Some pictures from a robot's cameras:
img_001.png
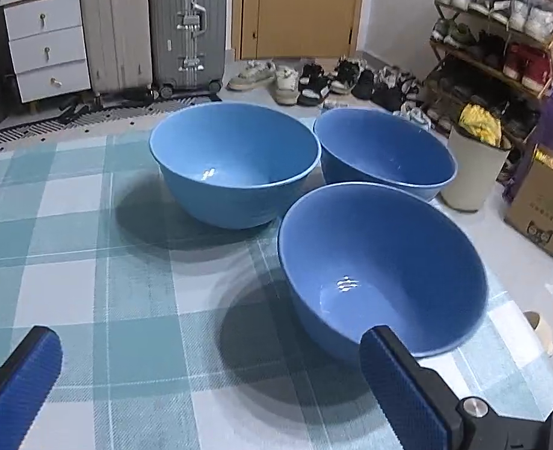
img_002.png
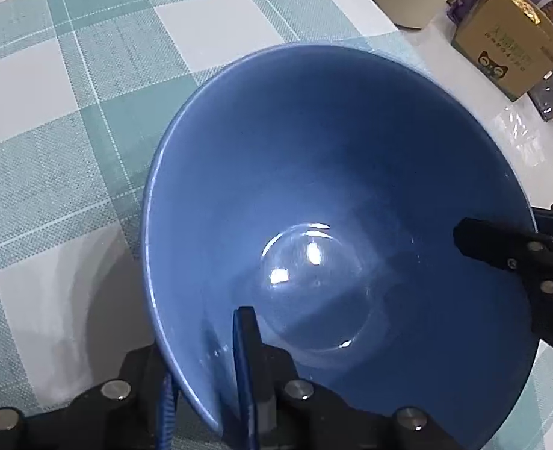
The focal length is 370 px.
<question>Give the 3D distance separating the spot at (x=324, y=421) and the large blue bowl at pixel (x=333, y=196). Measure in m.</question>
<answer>0.130</answer>
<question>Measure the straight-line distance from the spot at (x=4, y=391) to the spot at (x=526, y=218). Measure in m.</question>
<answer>0.268</answer>
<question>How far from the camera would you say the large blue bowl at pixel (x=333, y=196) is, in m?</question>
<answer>0.186</answer>
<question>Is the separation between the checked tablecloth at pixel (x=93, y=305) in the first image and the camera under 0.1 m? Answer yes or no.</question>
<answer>No.</answer>
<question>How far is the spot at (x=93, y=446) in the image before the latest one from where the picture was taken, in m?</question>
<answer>0.198</answer>
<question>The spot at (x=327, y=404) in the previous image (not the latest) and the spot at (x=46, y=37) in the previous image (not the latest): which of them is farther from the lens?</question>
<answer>spot at (x=46, y=37) in the previous image (not the latest)</answer>
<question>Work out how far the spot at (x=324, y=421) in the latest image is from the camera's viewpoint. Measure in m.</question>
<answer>0.070</answer>
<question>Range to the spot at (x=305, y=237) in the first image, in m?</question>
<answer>0.293</answer>
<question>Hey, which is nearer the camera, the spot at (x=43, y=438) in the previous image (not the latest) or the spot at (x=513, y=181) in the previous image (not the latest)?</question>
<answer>spot at (x=43, y=438) in the previous image (not the latest)</answer>
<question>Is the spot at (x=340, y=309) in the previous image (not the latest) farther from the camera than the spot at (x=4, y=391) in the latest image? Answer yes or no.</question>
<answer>Yes.</answer>
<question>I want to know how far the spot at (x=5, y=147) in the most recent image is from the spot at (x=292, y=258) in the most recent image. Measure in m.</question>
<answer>0.177</answer>
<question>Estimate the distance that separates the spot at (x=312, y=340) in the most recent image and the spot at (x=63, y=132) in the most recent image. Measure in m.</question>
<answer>0.179</answer>
